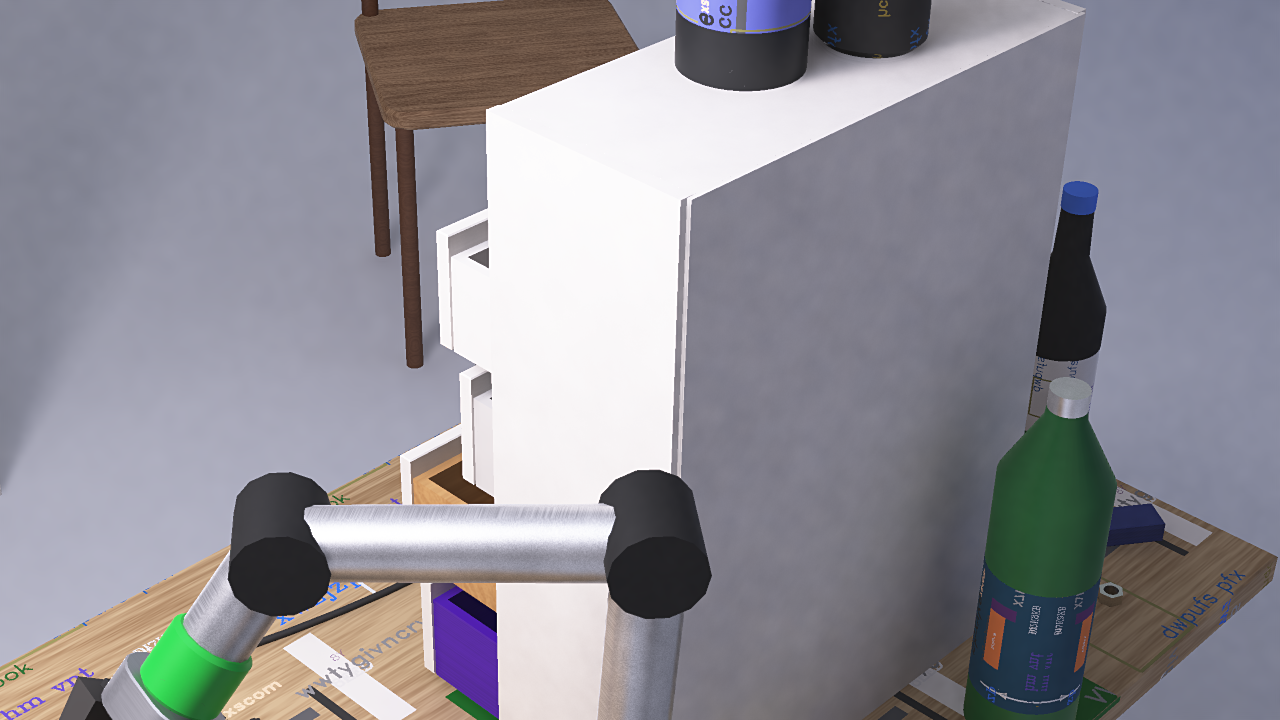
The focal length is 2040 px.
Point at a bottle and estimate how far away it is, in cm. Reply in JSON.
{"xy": [1042, 566], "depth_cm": 149.1}
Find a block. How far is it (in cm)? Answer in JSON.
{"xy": [1135, 525], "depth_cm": 180.8}
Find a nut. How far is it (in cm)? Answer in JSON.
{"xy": [1110, 594], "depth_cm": 175.6}
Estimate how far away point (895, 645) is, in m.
1.608
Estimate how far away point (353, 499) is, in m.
1.851
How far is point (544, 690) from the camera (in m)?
1.492
